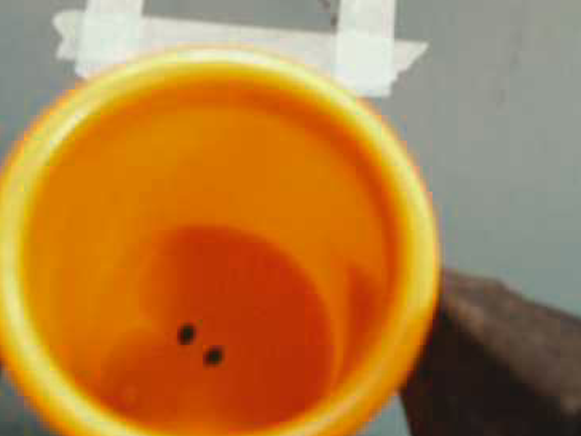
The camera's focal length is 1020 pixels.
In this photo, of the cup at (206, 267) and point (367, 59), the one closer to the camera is the cup at (206, 267).
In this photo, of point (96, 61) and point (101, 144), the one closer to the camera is point (101, 144).
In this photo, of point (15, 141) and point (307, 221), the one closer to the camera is point (307, 221).
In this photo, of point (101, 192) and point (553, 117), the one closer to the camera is point (101, 192).
